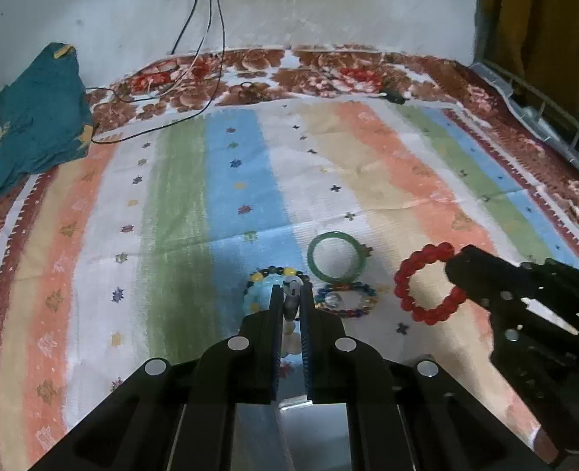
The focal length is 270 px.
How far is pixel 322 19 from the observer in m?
0.697

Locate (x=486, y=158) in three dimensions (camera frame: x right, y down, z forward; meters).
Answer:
(0.516, -0.198, 0.534)

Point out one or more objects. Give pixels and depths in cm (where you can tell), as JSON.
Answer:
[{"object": "red bead bracelet", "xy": [429, 285]}, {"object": "green jade bangle", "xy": [335, 261]}, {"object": "teal garment", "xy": [36, 125]}, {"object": "striped cloth", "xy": [182, 212], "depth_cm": 37.8}, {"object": "multicoloured bead bracelet", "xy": [347, 299]}]

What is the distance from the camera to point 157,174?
43.1cm

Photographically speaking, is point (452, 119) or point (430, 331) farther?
point (452, 119)

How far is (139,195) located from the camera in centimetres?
39.7

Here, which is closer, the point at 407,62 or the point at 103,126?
the point at 103,126

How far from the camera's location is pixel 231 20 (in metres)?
0.647

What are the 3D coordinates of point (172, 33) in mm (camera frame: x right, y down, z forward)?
(-389, -661, 626)

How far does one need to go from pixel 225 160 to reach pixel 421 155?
39.7 cm

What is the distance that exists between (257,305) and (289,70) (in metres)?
0.728

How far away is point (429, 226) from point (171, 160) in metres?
0.469

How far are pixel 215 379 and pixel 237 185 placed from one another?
37.9cm

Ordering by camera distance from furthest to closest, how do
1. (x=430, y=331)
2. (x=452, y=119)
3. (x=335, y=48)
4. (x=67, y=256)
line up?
1. (x=335, y=48)
2. (x=452, y=119)
3. (x=67, y=256)
4. (x=430, y=331)

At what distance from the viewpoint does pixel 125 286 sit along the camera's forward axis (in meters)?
0.290

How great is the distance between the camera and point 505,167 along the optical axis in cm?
52.0

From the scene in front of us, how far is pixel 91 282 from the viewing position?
0.941ft

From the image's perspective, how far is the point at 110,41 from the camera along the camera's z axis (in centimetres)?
55.9
